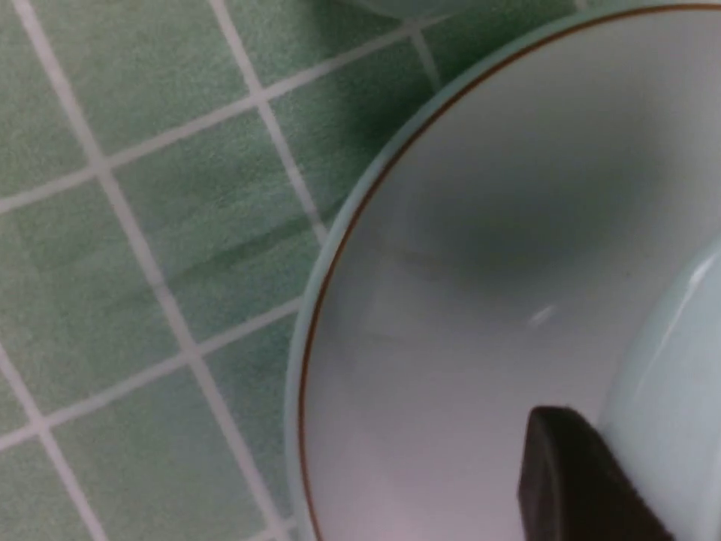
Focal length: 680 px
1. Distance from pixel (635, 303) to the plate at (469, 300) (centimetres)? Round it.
Approximately 4 centimetres.
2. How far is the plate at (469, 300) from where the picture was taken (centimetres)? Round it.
Maybe 16 centimetres.
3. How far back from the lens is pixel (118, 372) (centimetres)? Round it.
It's about 16 centimetres away.
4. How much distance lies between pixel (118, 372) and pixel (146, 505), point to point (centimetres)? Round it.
approx 3 centimetres
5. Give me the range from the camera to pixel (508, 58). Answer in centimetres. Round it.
Somewhere near 14 centimetres.
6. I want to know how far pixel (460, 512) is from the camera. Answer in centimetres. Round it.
I'd estimate 16 centimetres.
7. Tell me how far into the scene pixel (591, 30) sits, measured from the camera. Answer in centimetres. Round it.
The depth is 14 centimetres.
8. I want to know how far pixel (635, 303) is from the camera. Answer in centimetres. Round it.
Roughly 16 centimetres from the viewpoint.
